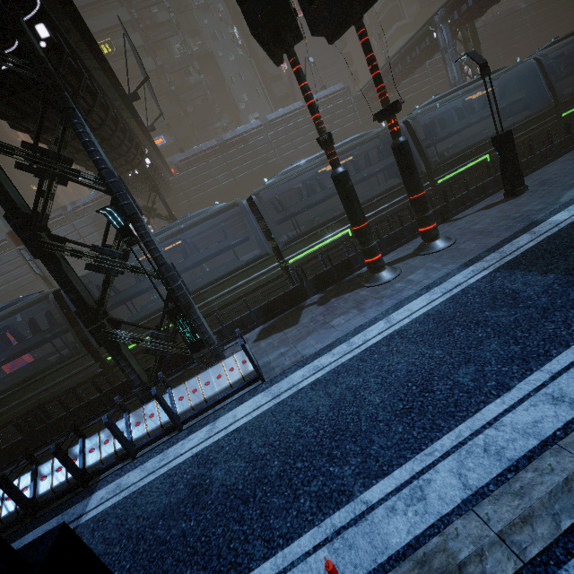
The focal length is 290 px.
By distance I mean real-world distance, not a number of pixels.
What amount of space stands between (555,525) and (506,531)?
1.39ft

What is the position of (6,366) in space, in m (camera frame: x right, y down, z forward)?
(-30.91, 8.75, 31.66)

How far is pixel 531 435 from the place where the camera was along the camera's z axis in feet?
11.5

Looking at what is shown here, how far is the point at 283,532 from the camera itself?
3.78 m

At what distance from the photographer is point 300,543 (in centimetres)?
357

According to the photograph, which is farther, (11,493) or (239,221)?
(239,221)

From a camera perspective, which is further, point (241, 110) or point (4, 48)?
point (241, 110)

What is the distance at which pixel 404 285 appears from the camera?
346 inches

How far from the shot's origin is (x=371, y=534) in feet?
10.8

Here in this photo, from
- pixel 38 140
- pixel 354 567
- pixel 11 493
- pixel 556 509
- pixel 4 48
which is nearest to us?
pixel 556 509

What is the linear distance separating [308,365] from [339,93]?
4000cm

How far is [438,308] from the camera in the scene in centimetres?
682

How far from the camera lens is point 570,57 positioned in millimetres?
15508

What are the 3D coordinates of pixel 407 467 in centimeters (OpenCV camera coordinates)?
(160, 240, 381)

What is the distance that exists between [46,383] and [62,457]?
20.4 ft

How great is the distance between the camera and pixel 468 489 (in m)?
3.31

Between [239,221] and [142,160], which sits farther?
[239,221]

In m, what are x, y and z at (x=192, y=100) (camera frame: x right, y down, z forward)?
(-13.74, -27.16, 41.69)

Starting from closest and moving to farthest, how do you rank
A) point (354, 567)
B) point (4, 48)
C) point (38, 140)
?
1. point (354, 567)
2. point (38, 140)
3. point (4, 48)

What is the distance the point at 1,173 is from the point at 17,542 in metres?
8.95

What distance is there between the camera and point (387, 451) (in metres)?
4.14

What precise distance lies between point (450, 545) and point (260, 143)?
123 feet

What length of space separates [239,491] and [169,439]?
10.1 ft
